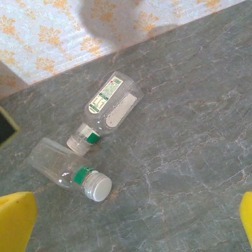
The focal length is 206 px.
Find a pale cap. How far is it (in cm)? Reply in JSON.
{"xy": [99, 186], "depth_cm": 29.9}
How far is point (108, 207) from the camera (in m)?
0.325
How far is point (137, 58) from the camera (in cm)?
46.2
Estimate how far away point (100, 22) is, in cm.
44.9
